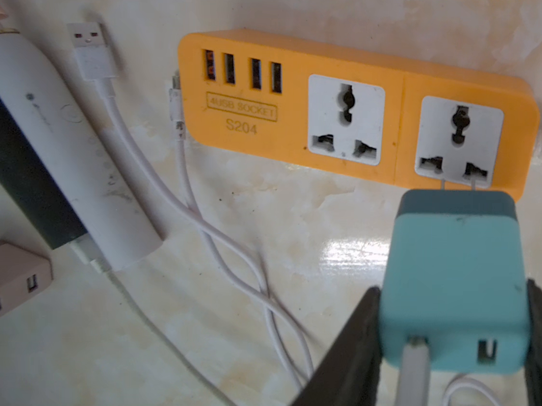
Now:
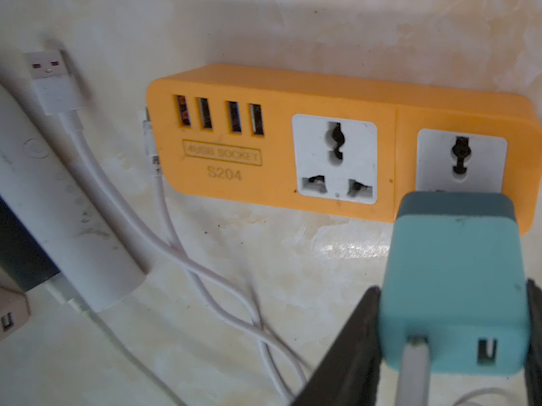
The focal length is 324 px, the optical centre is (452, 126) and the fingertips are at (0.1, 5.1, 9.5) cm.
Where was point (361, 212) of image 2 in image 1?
[365, 172]
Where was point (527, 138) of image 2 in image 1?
[522, 111]
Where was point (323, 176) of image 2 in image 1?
[332, 135]
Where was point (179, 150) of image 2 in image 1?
[202, 101]
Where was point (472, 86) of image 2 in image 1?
[472, 59]
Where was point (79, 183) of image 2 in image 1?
[107, 149]
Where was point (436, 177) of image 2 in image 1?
[436, 143]
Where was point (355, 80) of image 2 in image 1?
[366, 53]
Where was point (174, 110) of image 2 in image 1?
[202, 63]
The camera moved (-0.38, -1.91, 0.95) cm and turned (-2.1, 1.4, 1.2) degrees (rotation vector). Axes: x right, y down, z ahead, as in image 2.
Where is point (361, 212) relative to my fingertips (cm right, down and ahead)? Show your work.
Same point in image 1: (365, 172)
Lens distortion: small
Corrected for the turn = (365, 172) rotated by (2.1, -1.4, -1.2) degrees = (358, 162)
Disparity in y = 162 - 212 = -50 px
Pixels from centre = 162 - 126 = 36 px
Depth = (focal length * move down - pixels from centre * move ahead) / disparity = (324 * (-1.91) - 36 * 0.95) / (-50) = (-618.84 - 34.2) / (-50) = -653.04 / (-50) = 13.1 cm
Right of the camera ~ -3.7 cm
Down from the camera ~ 3.2 cm
Offset = (right, down, depth) - fingertips = (-3.7, 3.2, 13.1) - (0.1, 5.1, 9.5) = (-3.8, -1.9, 3.6) cm
Is that point where the fingertips would close? no
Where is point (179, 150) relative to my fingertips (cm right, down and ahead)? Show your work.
Same point in image 1: (202, 101)
Lens distortion: small, but non-square pixels can throw off triangulation
Estimated depth ~ 13.2 cm
Right of the camera = (x - centre x) * depth / focal length = (179 - 452) * 13.2 / 324 = -11.1 cm
Down from the camera = (y - centre y) * depth / focal length = (150 - 126) * 13.2 / 324 = 1.0 cm
Offset = (right, down, depth) - fingertips = (-11.1, 1.0, 13.2) - (0.1, 5.1, 9.5) = (-11.2, -4.1, 3.7) cm
Is that point where the fingertips would close? no
